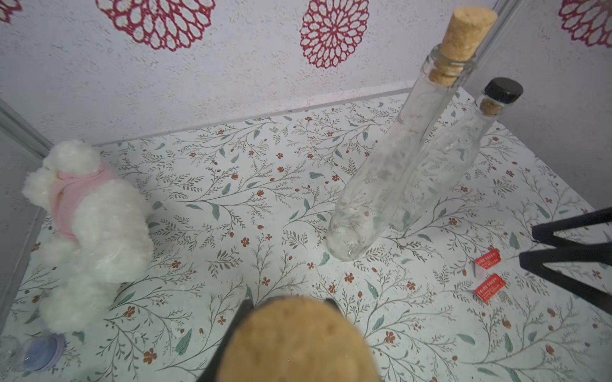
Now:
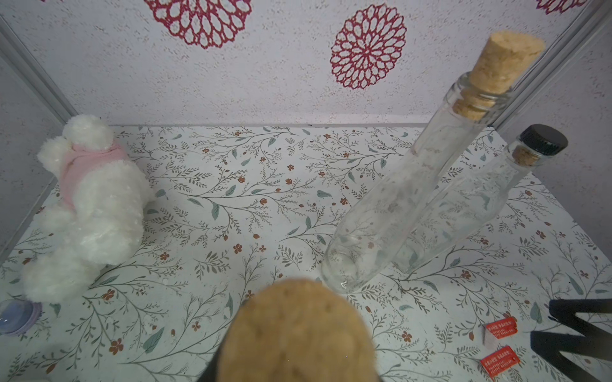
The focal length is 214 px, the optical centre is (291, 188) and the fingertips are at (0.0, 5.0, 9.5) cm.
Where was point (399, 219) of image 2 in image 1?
[390, 184]
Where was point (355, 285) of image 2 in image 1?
[359, 251]
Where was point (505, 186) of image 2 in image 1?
[477, 136]
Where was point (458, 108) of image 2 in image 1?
[434, 77]
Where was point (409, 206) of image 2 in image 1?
[397, 170]
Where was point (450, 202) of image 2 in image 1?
[431, 160]
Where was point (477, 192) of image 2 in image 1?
[454, 146]
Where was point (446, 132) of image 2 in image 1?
[424, 98]
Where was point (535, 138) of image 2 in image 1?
[497, 90]
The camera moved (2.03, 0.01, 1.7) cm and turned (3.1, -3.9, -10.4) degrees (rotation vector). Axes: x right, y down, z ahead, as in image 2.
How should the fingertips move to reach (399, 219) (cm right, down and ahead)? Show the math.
Same point in image 1: (390, 184)
Lens distortion: small
Without the rotation = (390, 184) rotated by (-3.1, 3.9, 10.4) degrees = (407, 216)
Parallax in x = 407 - 399 = 8 px, too small to triangulate
Depth: about 20.6 cm
Right of the camera: about 10.5 cm
Down from the camera: about 2.8 cm
Offset = (right, down, depth) - fingertips = (10.5, 2.8, 20.6) - (0.0, 5.0, 9.5) = (10.5, -2.2, 11.1) cm
Between the fingers? no
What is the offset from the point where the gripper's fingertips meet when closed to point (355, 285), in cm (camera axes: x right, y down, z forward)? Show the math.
Same point in image 1: (359, 251)
Lens distortion: small
Without the rotation = (359, 251) rotated by (-3.1, 3.9, 10.4) degrees = (363, 279)
Parallax in x = 363 - 355 = 8 px, too small to triangulate
Depth: about 32.4 cm
Right of the camera: about 9.7 cm
Down from the camera: about 13.8 cm
Offset = (right, down, depth) - fingertips = (9.7, 13.8, 32.4) - (0.0, 5.0, 9.5) = (9.7, 8.8, 22.9) cm
Between the fingers? no
